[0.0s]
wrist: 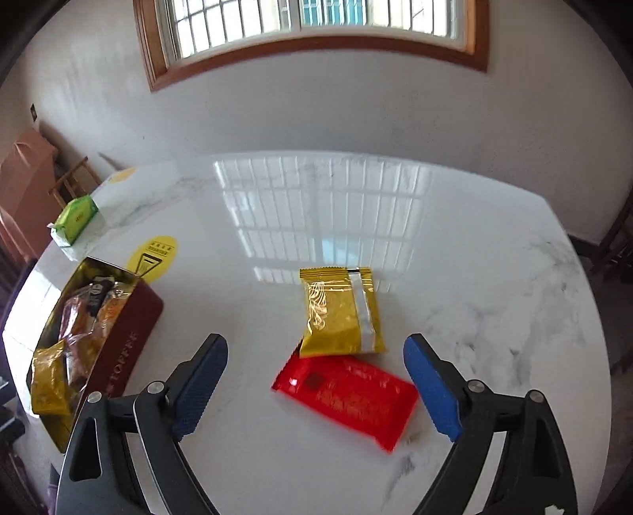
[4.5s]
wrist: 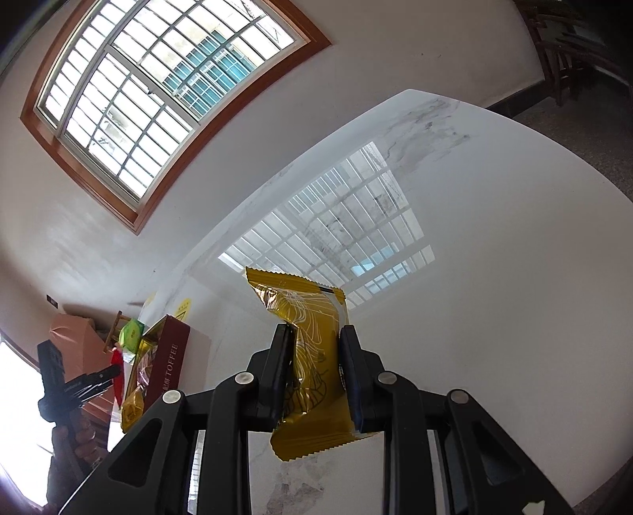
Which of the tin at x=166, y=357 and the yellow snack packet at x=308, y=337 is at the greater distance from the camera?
tin
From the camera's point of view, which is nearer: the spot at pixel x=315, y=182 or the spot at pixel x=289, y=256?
spot at pixel x=289, y=256
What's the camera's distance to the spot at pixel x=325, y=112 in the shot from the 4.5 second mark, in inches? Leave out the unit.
38.2
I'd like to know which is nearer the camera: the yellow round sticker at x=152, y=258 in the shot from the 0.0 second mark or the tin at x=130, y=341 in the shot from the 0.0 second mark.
tin
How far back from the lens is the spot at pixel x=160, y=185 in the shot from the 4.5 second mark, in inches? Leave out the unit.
42.7
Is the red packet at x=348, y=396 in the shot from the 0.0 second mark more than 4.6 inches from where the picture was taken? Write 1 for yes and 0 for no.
1
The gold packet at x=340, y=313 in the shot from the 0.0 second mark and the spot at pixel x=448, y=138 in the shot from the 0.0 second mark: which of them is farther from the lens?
spot at pixel x=448, y=138 in the shot from the 0.0 second mark
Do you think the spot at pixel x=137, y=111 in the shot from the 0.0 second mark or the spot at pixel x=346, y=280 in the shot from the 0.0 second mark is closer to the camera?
spot at pixel x=346, y=280 in the shot from the 0.0 second mark
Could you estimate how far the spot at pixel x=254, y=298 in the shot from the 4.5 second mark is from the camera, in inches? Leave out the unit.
12.6
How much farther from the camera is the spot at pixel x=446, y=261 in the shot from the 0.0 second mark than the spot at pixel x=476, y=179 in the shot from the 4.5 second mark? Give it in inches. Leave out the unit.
2.8
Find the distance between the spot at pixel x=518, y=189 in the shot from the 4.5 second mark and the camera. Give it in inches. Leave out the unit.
6.1
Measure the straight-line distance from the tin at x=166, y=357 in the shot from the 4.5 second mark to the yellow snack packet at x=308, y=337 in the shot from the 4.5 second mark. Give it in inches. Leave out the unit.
14.3
